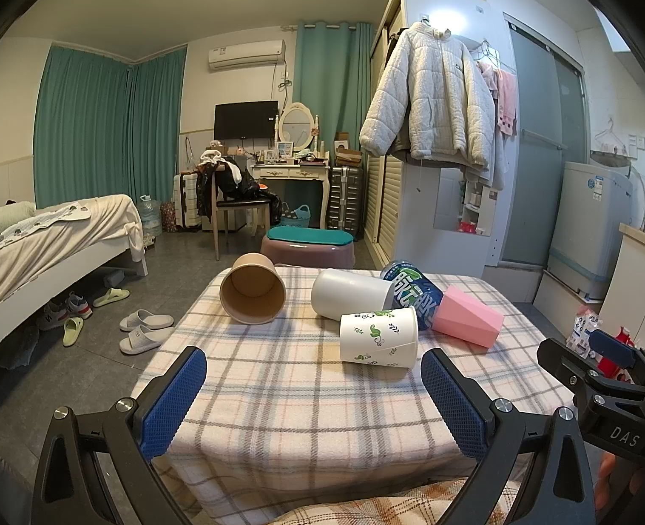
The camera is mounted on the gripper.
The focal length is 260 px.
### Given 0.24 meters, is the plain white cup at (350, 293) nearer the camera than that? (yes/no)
No.

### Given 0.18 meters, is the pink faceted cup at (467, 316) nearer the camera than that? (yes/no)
No.

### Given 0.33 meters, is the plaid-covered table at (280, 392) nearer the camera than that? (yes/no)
Yes.

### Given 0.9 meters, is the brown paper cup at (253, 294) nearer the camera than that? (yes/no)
Yes.

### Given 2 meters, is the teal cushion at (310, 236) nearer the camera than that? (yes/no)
Yes.

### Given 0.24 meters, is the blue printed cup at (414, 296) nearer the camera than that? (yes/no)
No.

